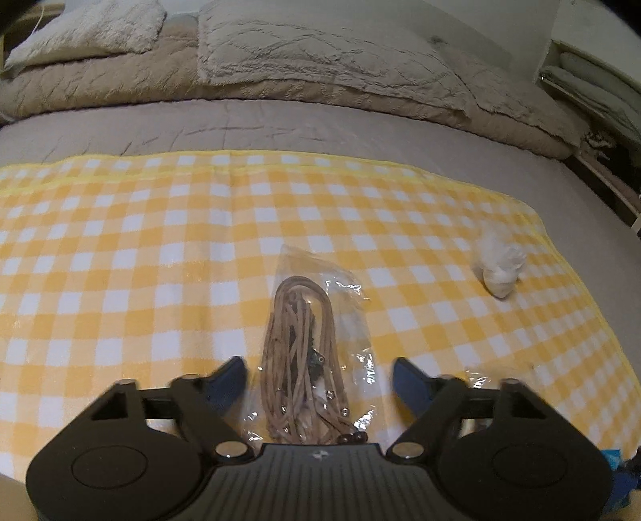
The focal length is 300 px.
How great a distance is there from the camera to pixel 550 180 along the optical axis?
0.635 m

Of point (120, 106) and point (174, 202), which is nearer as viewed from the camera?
point (174, 202)

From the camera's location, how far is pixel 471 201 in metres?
0.361

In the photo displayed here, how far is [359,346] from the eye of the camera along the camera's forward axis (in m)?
0.180

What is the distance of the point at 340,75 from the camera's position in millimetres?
513

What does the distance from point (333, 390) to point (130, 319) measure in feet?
0.428

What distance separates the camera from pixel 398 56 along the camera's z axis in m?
0.552

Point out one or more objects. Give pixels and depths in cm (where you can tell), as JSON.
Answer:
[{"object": "tan cord bag", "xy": [309, 353]}, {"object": "checked cloth", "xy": [120, 261], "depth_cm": 18.2}]

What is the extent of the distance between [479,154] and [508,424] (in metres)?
0.690

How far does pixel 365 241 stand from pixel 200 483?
22.6 centimetres

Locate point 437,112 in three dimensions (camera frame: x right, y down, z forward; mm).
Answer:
(298, -461, 623)

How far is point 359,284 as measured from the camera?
0.215 m

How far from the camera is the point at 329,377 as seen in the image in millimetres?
157

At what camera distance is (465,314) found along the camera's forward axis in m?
0.217

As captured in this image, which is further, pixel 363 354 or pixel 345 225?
pixel 345 225

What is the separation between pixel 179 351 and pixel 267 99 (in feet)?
1.795

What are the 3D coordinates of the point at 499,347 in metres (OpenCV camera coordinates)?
(0.141, 0.043, 0.203)

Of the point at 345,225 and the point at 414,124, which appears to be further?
the point at 414,124
